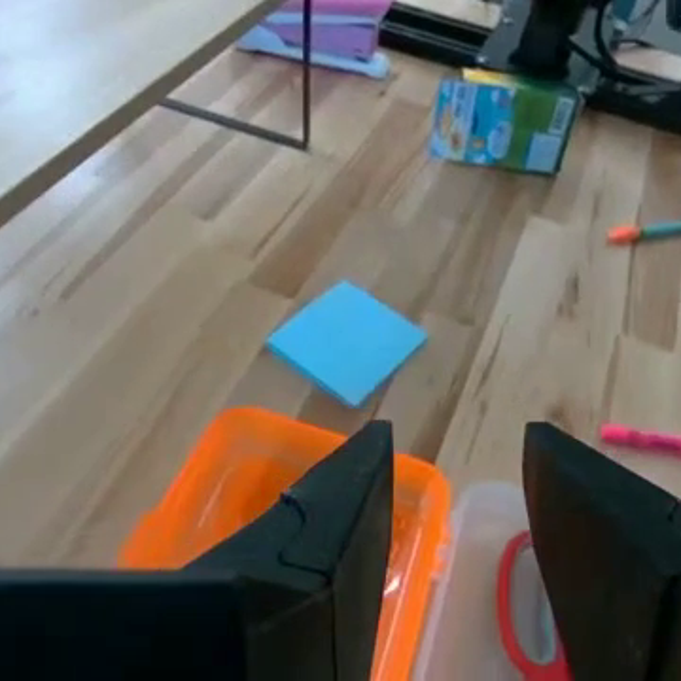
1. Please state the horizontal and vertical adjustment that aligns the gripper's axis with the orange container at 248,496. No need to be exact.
Left: 0.10 metres, down: 0.14 metres
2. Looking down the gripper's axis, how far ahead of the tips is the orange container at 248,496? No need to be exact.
0.19 metres
